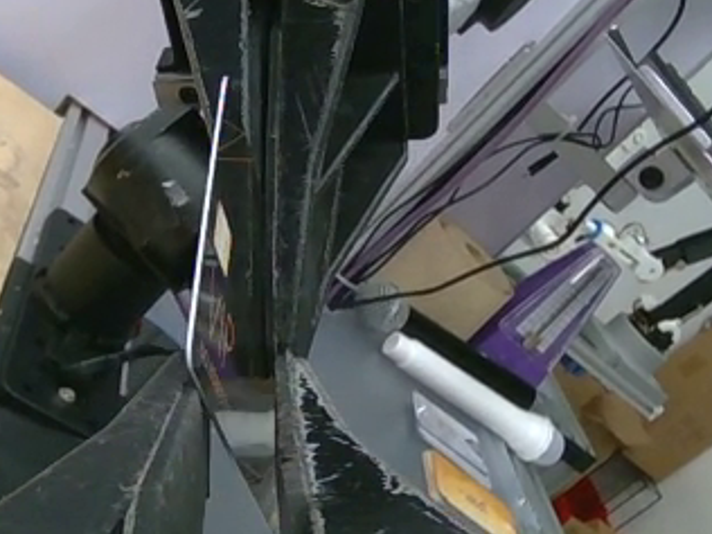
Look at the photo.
Operator: The surface at (704, 41) or the surface at (316, 438): which one is nearer the camera?
Robot: surface at (316, 438)
Operator: How far away from the viewer does the surface at (59, 5) sit (centimeters)? Just the number.
Robot: 71.1
Operator: How far is the surface at (537, 341) located from the surface at (686, 514) (centimeters)? Just the number.
Robot: 211.0
Operator: Along the viewing direction, how far away is the surface at (537, 341) (centimeters)? Just the number.
Robot: 100.3
Operator: What's the as-the-crow-flies distance from the surface at (316, 438) to the surface at (704, 41) (centimeters)? Just the number.
Robot: 79.5
